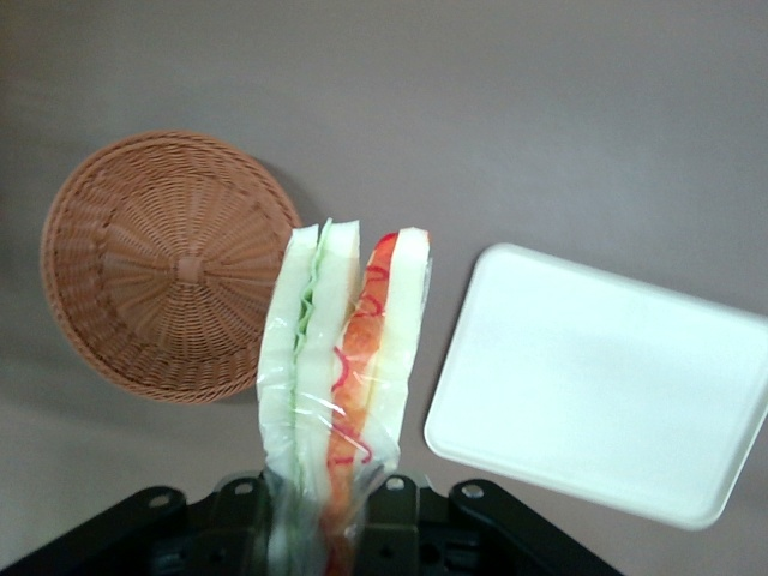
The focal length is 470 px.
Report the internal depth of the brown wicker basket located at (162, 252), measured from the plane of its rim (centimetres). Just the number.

4.3

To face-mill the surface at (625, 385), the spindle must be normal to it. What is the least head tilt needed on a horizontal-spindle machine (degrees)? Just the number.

89

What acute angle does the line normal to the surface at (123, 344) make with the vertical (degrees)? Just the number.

55

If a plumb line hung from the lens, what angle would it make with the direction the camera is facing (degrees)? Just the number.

8

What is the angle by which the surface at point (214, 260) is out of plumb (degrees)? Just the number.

89

